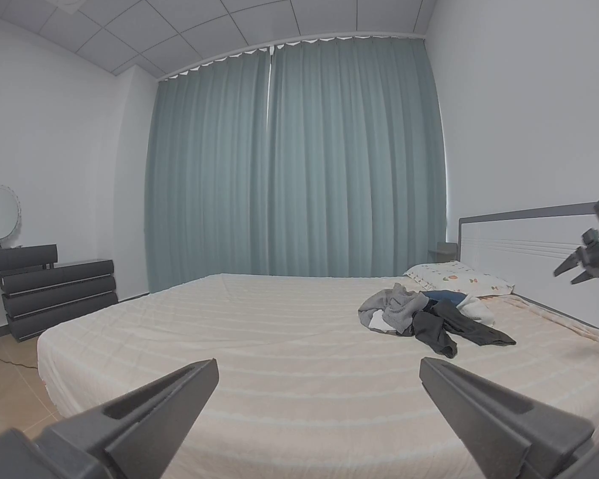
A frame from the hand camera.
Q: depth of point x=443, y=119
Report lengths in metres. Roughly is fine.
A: around 1.66 m
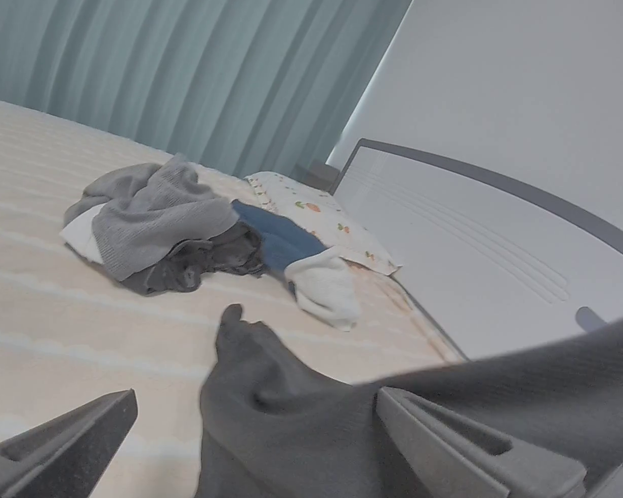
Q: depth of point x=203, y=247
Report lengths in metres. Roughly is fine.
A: around 0.33 m
